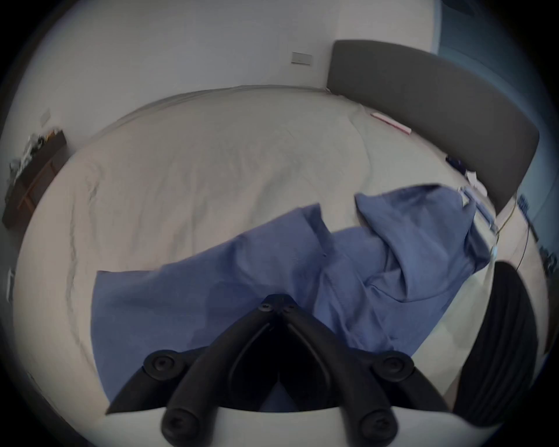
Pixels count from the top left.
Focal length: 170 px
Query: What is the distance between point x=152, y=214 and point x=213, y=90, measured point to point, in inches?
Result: 32.7 in.
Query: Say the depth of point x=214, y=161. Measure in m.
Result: 0.211 m.
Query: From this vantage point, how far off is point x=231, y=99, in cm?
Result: 42.1 cm.
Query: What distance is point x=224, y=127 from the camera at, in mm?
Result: 281 mm.
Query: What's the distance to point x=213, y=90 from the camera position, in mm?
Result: 618 mm.
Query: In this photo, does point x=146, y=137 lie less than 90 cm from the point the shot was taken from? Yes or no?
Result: Yes.
